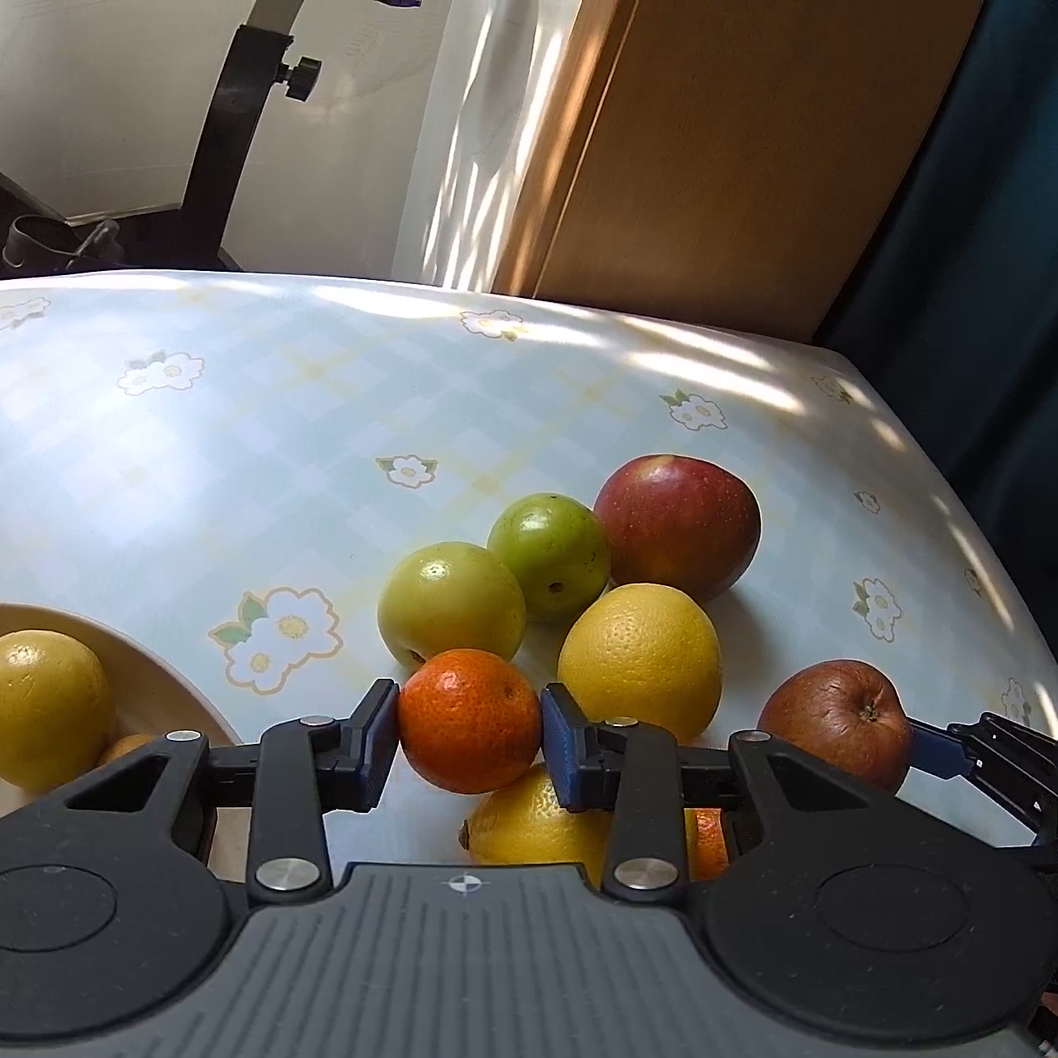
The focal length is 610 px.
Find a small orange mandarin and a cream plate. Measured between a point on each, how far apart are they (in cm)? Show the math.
Small orange mandarin: pixel (470, 725), depth: about 12.9 cm
Cream plate: pixel (169, 676), depth: about 15.4 cm
Difference in the image plane: about 8.6 cm
Depth difference = 15.4 - 12.9 = 2.5 cm
Straight-line distance = sqrt(difference in the image plane^2 + depth difference^2) = sqrt(8.6^2 + 2.5^2) = 9.0 cm
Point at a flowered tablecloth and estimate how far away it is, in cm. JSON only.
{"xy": [194, 456], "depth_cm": 24.1}
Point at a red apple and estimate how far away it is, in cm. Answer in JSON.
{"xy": [678, 526], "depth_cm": 21.8}
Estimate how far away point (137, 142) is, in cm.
68.6
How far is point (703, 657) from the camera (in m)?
0.18
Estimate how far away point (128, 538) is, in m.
0.21
